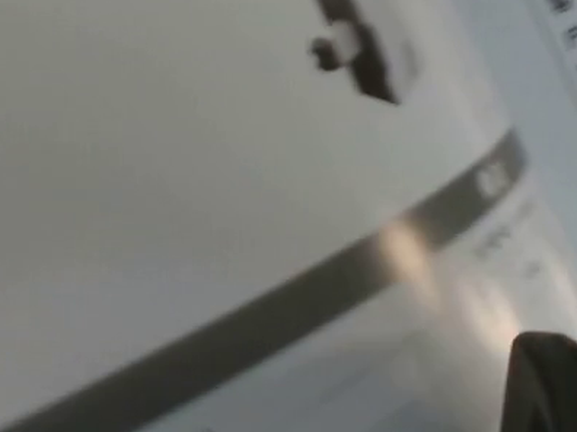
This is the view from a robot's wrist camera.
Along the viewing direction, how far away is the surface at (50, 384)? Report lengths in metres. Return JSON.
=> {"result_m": 0.120}
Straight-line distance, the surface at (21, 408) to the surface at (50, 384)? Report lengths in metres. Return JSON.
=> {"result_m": 0.005}
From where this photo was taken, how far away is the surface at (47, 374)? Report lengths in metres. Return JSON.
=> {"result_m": 0.120}
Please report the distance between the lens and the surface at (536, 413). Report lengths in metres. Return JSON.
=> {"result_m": 0.102}
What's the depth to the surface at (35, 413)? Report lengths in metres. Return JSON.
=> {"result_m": 0.119}
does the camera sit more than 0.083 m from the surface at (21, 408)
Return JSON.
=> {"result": true}
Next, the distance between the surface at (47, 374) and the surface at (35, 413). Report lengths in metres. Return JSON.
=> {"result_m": 0.005}
